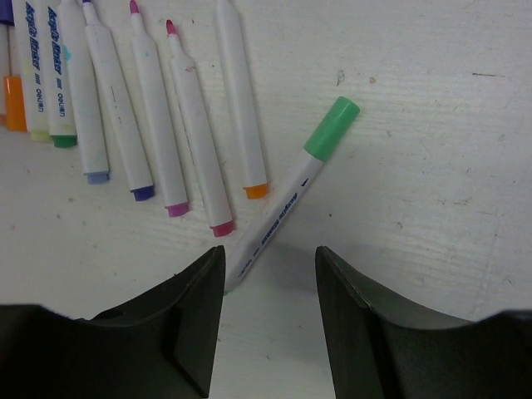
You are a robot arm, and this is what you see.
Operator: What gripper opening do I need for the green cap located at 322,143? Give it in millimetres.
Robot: Approx. 12 millimetres.
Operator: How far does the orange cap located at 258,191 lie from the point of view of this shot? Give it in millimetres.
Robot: Approx. 168 millimetres.
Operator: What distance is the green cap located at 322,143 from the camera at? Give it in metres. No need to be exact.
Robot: Approx. 0.16 metres.
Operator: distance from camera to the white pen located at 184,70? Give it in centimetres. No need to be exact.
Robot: Approx. 16 centimetres.
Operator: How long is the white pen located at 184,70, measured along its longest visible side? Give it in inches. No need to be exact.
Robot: Approx. 4 inches.
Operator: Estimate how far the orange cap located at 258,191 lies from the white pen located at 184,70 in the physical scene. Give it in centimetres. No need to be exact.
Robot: Approx. 7 centimetres.
